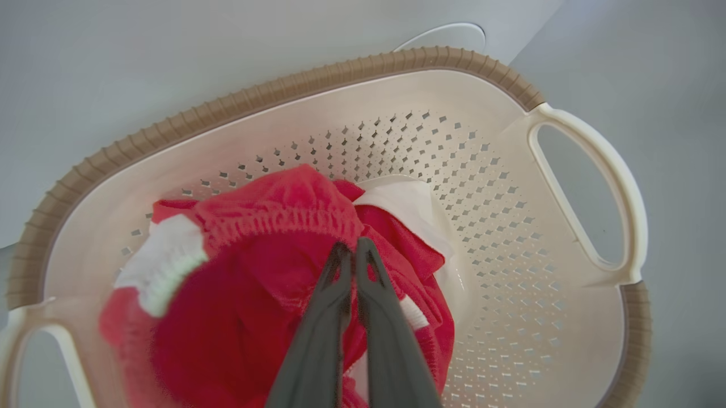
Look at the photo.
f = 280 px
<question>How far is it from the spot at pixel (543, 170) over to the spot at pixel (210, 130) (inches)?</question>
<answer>Approximately 6.8 inches.</answer>
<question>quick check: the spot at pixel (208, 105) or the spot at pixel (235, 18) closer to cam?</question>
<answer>It looks like the spot at pixel (235, 18) is nearer.</answer>
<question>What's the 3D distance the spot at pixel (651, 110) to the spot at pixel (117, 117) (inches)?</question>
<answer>I'd say 20.4 inches.</answer>
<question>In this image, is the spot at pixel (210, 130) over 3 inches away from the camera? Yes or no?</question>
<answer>yes</answer>
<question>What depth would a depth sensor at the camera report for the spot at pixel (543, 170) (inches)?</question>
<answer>About 6.0 inches from the camera.</answer>
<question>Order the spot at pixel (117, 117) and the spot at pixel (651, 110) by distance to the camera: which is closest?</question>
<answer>The spot at pixel (117, 117) is the nearer one.</answer>
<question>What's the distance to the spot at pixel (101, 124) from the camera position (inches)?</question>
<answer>4.6 inches.</answer>
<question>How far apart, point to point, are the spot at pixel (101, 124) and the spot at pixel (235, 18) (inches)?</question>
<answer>Just about 3.1 inches.</answer>
